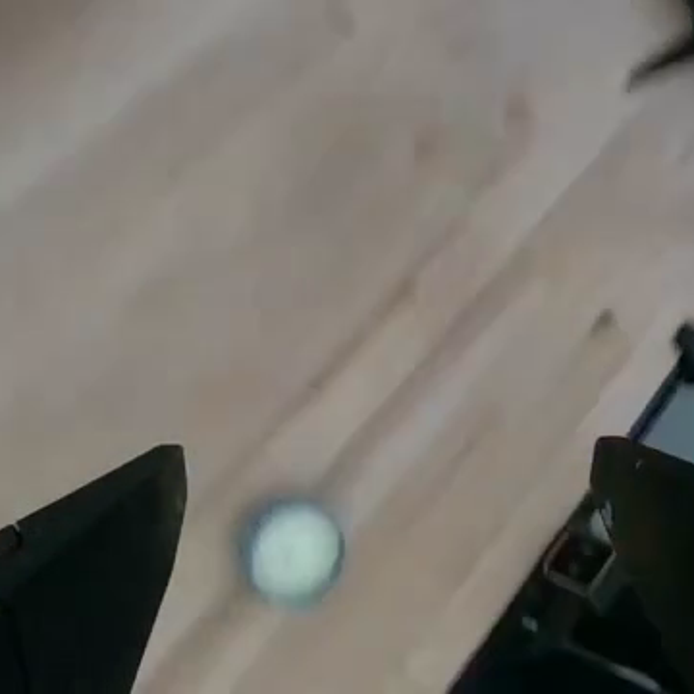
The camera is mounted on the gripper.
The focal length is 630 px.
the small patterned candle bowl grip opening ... 6 centimeters
